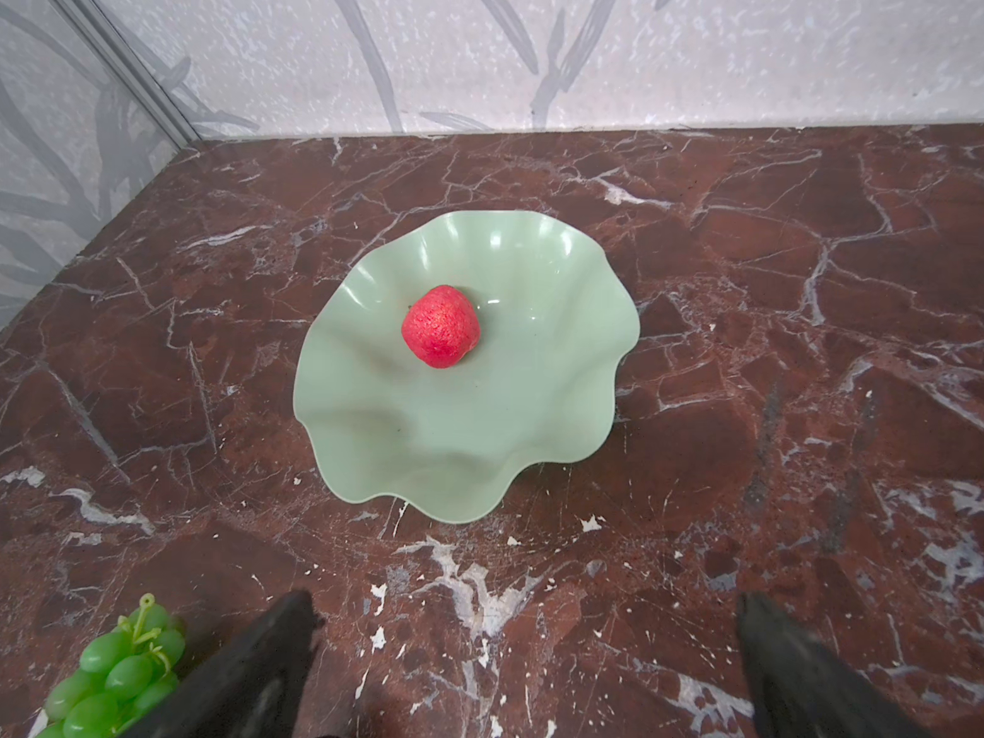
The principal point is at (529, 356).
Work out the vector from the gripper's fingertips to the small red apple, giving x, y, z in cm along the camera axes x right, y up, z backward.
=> (-5.6, 7.6, -21.2)
